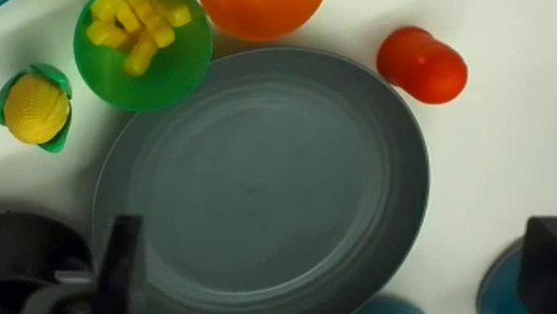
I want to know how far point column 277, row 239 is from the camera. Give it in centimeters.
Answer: About 55.6cm
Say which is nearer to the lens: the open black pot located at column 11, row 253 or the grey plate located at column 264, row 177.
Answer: The open black pot
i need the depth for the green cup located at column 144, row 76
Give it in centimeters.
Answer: About 42.2cm
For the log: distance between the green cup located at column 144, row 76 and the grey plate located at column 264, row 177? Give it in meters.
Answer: About 0.144m
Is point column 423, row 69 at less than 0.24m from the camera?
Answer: No
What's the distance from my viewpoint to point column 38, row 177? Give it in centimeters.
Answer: About 48.1cm
